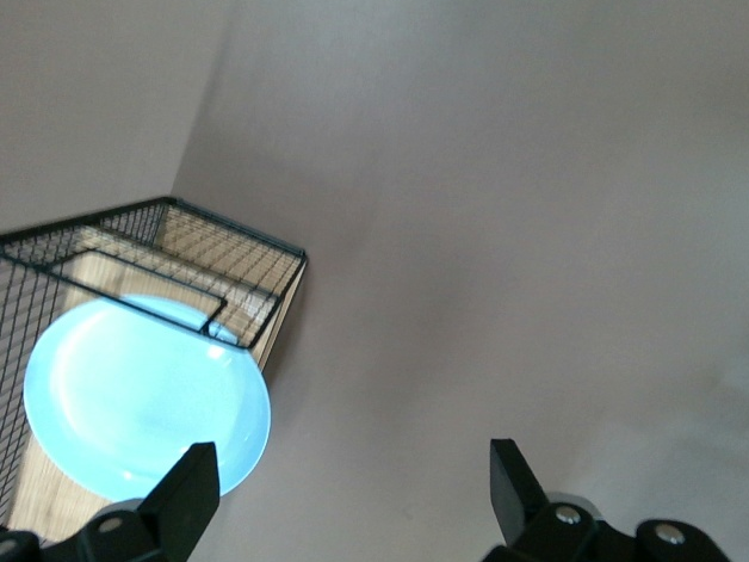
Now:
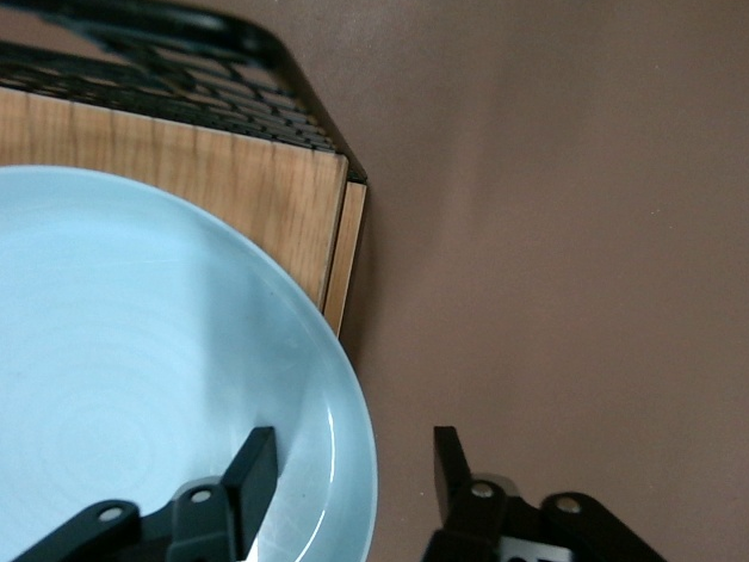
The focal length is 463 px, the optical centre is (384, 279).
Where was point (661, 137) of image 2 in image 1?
[479, 267]
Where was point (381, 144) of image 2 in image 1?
[317, 237]
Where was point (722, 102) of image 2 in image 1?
[516, 255]
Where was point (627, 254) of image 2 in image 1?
[447, 326]
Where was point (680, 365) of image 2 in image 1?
[465, 391]
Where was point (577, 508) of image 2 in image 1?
on the gripper
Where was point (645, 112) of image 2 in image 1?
[473, 251]
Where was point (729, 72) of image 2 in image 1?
[523, 240]
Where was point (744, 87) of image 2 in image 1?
[529, 250]
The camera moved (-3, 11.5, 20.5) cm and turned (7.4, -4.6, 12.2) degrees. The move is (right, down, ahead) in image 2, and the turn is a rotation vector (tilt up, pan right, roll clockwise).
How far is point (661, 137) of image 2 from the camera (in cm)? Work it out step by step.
Match in image 1: (479, 267)
Lens distortion: small
Without the rotation = (479, 267) rotated by (-7.4, 4.6, -12.2) degrees = (520, 303)
Disparity in y = 303 - 137 = 166 px
Pixels from centre = 303 - 279 = 24 px
Depth = (focal length × move down - pixels from centre × move ahead) / disparity = (463 × 11.5 - 24 × 20.5) / 166 = (5324.5 - 492) / 166 = 4832.5 / 166 = 29.1 cm
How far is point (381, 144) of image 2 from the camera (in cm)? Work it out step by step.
Match in image 1: (317, 237)
Lens distortion: small
Without the rotation = (317, 237) rotated by (-7.4, 4.6, -12.2) degrees = (353, 308)
Disparity in y = 308 - 144 = 164 px
Pixels from centre = 308 - 279 = 29 px
Depth = (focal length × move down - pixels from centre × move ahead) / disparity = (463 × 11.5 - 29 × 20.5) / 164 = (5324.5 - 594.5) / 164 = 4730 / 164 = 28.8 cm
